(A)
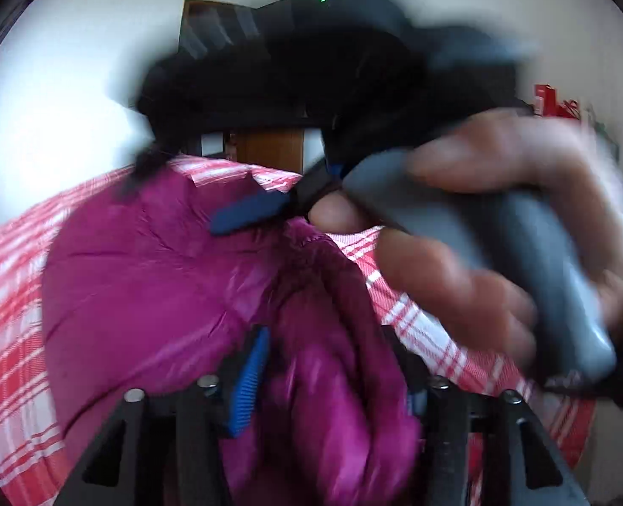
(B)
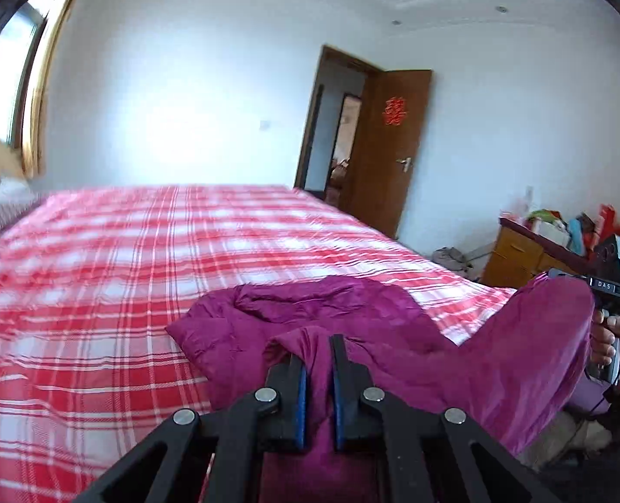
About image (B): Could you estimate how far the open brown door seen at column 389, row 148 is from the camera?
2.636 m
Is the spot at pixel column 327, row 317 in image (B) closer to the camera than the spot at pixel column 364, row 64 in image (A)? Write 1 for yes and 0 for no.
0
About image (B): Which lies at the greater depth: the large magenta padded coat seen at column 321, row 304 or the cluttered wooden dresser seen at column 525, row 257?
the cluttered wooden dresser
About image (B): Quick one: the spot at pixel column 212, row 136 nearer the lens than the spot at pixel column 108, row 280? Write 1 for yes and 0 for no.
0
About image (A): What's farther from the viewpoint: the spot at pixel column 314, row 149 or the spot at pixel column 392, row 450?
the spot at pixel column 314, row 149
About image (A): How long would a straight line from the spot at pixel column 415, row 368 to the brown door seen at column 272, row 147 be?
2.654 m
